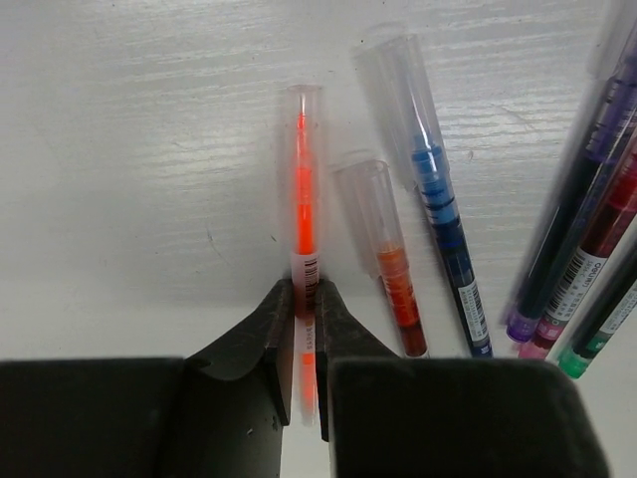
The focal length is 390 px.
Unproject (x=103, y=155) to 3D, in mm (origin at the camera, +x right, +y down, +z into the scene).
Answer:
(-68, -28, 120)

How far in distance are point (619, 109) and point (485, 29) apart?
45mm

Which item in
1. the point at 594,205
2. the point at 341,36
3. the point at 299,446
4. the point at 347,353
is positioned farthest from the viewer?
the point at 299,446

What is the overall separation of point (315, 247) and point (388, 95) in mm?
54

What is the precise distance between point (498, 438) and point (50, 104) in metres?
0.135

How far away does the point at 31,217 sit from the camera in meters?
0.133

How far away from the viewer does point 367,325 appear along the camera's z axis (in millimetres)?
160

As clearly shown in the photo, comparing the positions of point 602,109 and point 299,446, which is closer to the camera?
point 602,109

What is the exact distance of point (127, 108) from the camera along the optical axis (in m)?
0.112

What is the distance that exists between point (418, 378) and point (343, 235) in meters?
0.104

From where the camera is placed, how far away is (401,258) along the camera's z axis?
0.138m

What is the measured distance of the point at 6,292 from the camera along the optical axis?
0.495ft

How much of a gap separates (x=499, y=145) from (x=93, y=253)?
0.143 metres

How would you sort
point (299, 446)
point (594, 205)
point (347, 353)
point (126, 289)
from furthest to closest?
point (299, 446)
point (126, 289)
point (594, 205)
point (347, 353)

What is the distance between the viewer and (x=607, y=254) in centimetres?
13.0

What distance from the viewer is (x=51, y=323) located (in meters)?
0.160

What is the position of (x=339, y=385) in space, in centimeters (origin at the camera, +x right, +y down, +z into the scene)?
(0.2, 1.2, 3.3)

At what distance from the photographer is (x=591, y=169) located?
11.6 cm

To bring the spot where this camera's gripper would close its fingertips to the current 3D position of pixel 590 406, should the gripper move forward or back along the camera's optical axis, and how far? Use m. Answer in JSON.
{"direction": "forward", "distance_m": 0.039}

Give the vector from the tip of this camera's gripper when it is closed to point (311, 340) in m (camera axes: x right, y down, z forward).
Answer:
(0.002, 0.022, 0.008)

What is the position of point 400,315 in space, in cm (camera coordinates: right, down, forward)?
(3.0, 2.7, 14.9)

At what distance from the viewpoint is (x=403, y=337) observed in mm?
156

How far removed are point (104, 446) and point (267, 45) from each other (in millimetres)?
101

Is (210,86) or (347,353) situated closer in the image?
(347,353)

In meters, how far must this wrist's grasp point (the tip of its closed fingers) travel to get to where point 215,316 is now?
0.040

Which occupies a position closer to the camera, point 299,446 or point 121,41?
point 121,41

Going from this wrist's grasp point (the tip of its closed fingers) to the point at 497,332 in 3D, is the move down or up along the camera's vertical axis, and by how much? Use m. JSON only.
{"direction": "down", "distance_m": 0.020}
